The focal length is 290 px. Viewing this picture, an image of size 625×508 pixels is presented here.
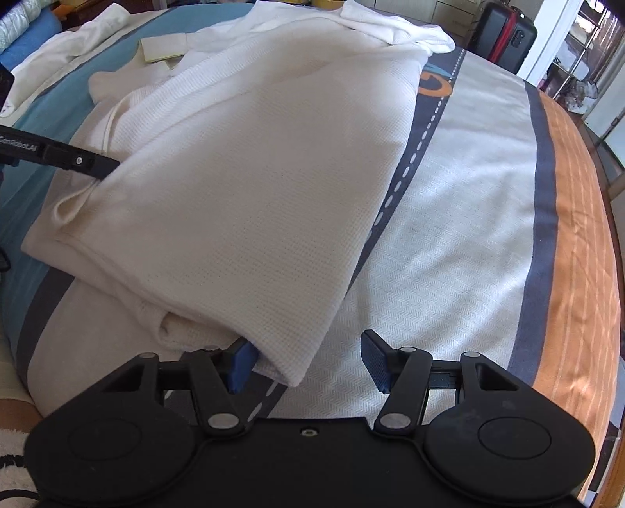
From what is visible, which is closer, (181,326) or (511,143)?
(181,326)

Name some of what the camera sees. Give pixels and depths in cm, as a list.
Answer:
- striped bedspread (469, 219): 20.6 cm
- garment (250, 188): 17.7 cm

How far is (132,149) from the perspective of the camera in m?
0.205

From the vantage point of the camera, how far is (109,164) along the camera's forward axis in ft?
0.597

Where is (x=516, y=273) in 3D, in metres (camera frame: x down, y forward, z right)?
(0.000, 0.186, 0.162)

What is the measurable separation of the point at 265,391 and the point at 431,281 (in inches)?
4.94

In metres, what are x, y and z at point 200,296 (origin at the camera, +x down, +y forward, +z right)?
(0.012, 0.143, -0.056)

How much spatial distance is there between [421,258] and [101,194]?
0.245 meters

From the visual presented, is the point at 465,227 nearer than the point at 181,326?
No

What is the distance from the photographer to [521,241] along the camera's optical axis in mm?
198

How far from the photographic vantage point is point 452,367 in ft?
0.272

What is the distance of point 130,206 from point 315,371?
0.168 meters

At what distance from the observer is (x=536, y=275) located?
186mm

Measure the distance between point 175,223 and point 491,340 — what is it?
220 mm

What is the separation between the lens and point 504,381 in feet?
0.224

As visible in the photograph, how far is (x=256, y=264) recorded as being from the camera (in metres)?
0.147

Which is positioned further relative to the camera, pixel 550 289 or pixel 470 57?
pixel 470 57

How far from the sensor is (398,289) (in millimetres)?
181
